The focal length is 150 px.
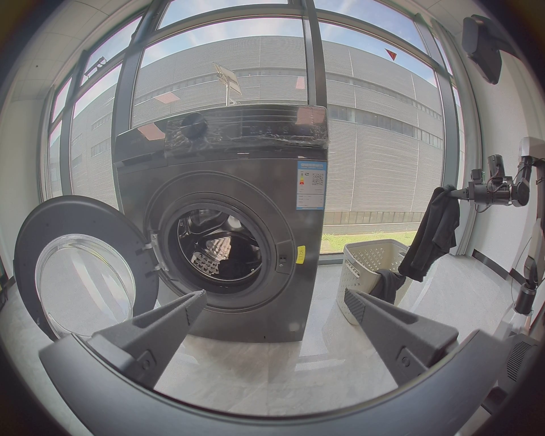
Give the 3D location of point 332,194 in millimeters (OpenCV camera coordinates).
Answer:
(424, -163, 986)

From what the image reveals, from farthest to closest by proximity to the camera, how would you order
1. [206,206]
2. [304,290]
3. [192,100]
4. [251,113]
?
1. [192,100]
2. [304,290]
3. [206,206]
4. [251,113]

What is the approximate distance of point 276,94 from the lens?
77.2cm

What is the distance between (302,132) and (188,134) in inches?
9.76

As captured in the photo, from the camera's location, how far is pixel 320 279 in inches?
37.17

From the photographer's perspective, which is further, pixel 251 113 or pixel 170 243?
pixel 170 243

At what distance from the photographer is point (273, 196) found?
33.0cm

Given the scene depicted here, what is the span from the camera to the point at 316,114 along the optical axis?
10.79 inches

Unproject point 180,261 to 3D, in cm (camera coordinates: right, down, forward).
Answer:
(-30.9, 14.7, 44.1)

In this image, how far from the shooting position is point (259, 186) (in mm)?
322

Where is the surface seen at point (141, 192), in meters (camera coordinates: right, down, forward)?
(-0.360, -0.071, 0.319)

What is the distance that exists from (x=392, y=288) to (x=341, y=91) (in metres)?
1.150

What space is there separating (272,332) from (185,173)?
62.1 cm

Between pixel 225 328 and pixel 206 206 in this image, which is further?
pixel 225 328

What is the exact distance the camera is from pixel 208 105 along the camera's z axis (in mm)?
782

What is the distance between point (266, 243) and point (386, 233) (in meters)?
1.262

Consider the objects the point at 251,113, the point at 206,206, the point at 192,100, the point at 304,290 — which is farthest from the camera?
the point at 192,100

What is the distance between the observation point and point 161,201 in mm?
334

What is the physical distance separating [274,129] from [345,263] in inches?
24.98

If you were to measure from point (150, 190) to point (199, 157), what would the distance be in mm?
175

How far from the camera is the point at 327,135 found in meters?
0.282

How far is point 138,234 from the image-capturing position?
32.0 cm
